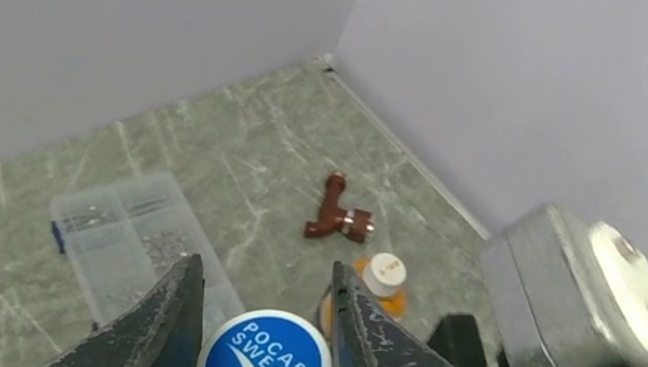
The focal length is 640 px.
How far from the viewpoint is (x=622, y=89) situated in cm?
71.9

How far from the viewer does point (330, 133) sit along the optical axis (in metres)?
0.891

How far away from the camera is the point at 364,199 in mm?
834

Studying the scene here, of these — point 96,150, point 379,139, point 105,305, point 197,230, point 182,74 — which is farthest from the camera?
point 379,139

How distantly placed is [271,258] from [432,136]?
33.3 cm

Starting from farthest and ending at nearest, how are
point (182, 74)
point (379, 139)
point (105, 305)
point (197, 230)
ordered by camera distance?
point (379, 139), point (182, 74), point (197, 230), point (105, 305)

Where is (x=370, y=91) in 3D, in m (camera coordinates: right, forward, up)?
(0.070, 0.988, 0.141)

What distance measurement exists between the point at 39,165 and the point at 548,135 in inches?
23.86

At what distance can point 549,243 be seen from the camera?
0.481 feet

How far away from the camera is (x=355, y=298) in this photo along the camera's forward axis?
11.5 cm

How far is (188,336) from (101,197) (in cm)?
59.6

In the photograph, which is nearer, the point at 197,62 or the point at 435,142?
the point at 197,62

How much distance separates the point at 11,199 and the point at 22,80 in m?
0.128

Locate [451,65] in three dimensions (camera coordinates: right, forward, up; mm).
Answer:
(170, 868, 157)

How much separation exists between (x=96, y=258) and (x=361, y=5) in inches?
21.07

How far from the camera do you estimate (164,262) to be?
642mm

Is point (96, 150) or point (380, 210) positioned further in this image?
point (380, 210)

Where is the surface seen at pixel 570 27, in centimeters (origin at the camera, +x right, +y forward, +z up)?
(27.8, 73.6, 17.6)

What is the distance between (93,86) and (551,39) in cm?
52.9

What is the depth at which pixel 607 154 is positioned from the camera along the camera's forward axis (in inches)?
29.84

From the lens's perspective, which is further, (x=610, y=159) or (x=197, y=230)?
(x=610, y=159)

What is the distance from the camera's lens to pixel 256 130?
0.847 metres

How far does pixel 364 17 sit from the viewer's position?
945mm
